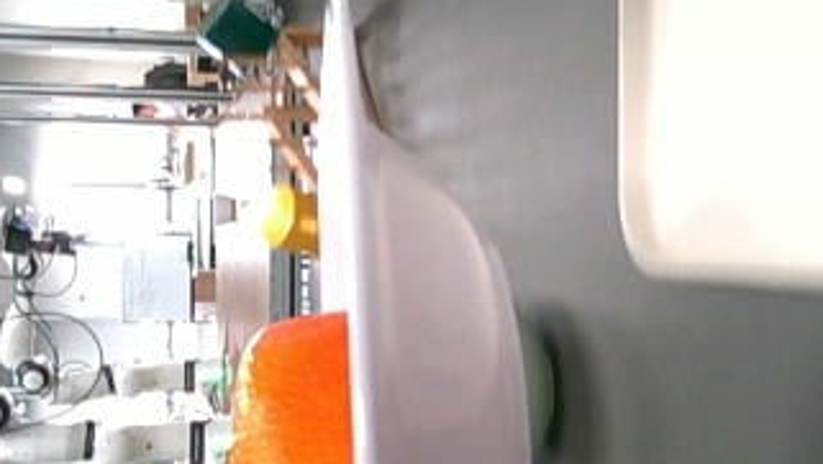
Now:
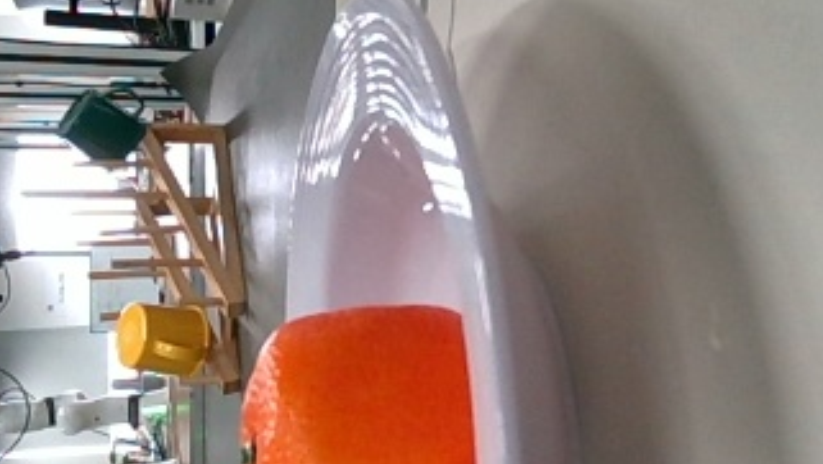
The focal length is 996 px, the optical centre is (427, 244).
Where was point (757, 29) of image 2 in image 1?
out of view
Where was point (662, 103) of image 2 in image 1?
out of view
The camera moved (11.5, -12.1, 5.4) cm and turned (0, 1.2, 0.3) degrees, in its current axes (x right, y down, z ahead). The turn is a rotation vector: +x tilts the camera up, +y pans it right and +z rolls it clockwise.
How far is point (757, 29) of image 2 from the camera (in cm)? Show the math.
Match in image 1: out of view, so can't triangulate
Estimated depth: about 14.0 cm
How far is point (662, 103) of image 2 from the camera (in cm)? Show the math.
Match in image 1: out of view, so can't triangulate
Estimated depth: about 16.7 cm
